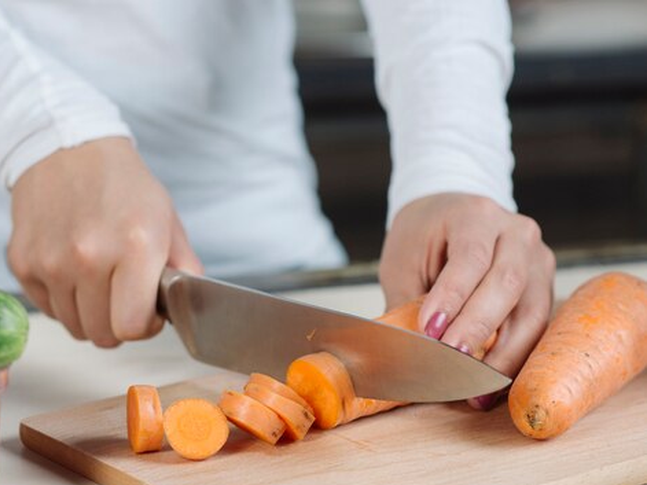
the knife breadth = 4.4 centimetres
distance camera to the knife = 102.6 centimetres
